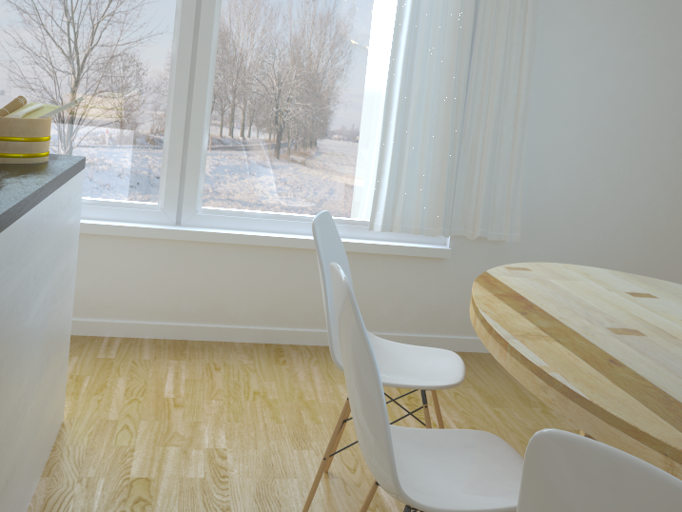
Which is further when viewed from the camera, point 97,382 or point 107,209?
point 107,209

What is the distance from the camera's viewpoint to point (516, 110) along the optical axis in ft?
13.8

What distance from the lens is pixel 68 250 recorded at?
278 cm

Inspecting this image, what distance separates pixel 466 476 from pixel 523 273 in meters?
1.08

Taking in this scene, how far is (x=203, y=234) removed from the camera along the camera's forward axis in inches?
160

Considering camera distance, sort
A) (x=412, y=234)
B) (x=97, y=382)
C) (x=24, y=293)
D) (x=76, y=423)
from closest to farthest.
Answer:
(x=24, y=293) < (x=76, y=423) < (x=97, y=382) < (x=412, y=234)

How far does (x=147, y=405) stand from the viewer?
132 inches

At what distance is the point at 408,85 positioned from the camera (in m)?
4.09

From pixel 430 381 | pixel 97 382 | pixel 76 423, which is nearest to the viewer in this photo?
pixel 430 381

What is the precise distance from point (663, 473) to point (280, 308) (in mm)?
3409

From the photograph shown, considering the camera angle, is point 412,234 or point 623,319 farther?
point 412,234

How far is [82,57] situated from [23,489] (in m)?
2.22

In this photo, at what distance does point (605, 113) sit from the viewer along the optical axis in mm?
4336

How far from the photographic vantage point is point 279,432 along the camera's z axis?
10.6 feet

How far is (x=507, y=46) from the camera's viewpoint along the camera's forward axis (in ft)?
13.5

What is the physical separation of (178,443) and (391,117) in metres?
1.88

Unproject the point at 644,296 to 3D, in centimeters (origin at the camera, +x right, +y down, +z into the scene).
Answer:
(98, 13, 269)

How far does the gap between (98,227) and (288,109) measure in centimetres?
106

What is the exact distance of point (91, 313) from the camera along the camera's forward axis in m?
4.12

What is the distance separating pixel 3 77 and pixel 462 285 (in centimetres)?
245

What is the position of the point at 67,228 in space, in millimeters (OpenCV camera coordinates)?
(-858, -89, 2702)

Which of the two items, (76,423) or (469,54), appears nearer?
(76,423)

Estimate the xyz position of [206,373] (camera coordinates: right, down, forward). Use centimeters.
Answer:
(-58, 50, 377)
